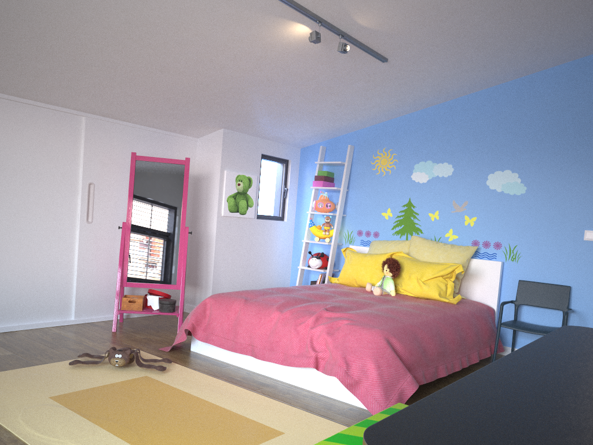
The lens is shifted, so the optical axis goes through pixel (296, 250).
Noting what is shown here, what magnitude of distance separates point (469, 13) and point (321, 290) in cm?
227

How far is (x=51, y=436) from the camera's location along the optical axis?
7.26 ft

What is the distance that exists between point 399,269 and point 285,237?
1.88m

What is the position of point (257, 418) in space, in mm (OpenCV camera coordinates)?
(-195, 848, 2592)

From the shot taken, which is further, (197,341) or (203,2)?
(197,341)

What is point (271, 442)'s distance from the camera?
2330mm

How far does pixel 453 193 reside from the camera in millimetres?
4753

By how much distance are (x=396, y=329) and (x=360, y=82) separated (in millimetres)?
2129

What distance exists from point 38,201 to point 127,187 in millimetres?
789

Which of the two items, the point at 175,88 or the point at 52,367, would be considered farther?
the point at 175,88

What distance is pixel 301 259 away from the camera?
5.51m

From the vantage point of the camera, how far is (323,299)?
149 inches

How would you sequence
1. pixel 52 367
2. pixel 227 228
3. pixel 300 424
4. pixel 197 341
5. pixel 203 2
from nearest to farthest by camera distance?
pixel 300 424 → pixel 203 2 → pixel 52 367 → pixel 197 341 → pixel 227 228

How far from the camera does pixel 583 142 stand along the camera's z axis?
13.4ft

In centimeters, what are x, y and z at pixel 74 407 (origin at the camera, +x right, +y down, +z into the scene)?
(-110, 78, 255)

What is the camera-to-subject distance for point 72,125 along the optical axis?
417cm

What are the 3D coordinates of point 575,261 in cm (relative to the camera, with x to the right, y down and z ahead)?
(225, 8, 412)

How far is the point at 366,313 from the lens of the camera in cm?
324

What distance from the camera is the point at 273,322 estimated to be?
332cm

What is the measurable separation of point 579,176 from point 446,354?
1.93 m

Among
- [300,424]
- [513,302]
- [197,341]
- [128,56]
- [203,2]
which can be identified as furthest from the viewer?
[513,302]

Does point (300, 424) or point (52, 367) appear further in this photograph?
point (52, 367)

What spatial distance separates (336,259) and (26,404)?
3.56 metres
